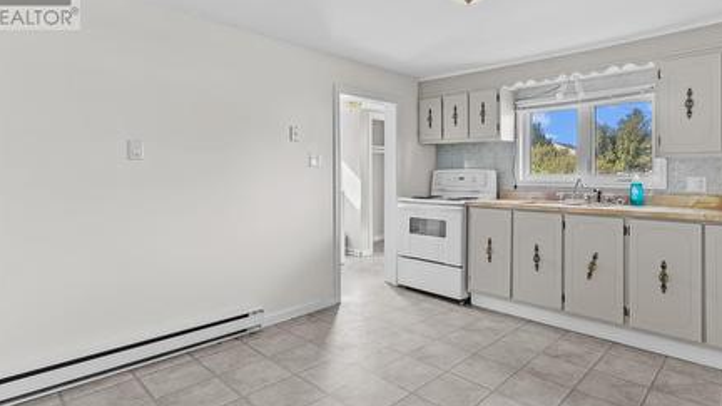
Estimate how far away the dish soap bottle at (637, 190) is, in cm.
318.0
